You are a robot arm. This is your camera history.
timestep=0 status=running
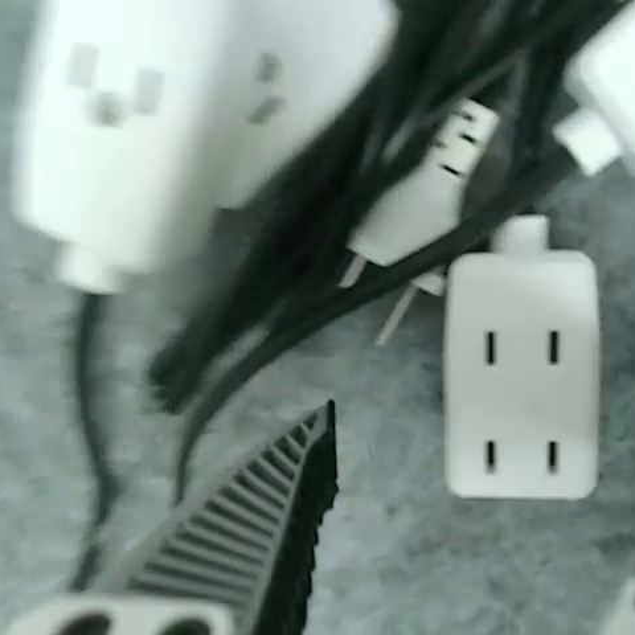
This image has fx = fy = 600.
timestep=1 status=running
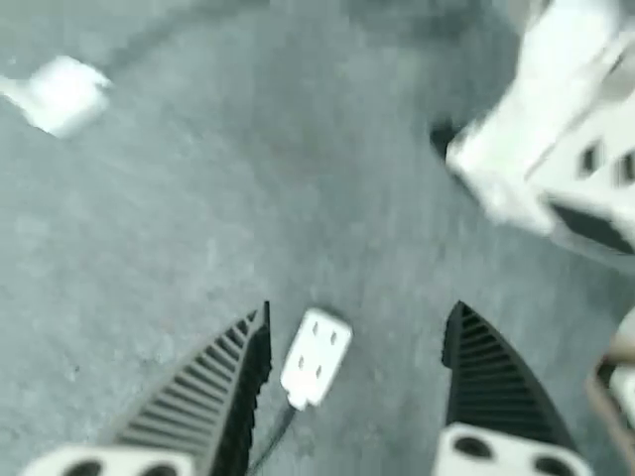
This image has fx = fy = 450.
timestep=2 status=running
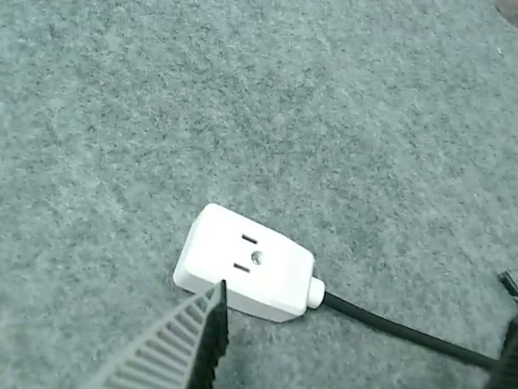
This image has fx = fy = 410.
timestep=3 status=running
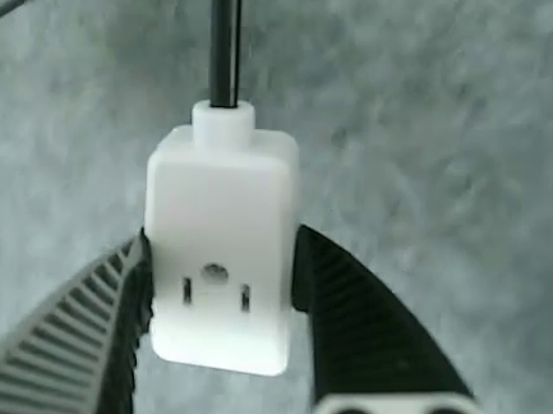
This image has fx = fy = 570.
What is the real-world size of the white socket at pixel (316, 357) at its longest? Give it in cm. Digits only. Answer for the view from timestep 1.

6.6

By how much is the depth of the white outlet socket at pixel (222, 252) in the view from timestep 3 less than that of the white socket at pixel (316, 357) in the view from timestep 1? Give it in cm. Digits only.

16.7

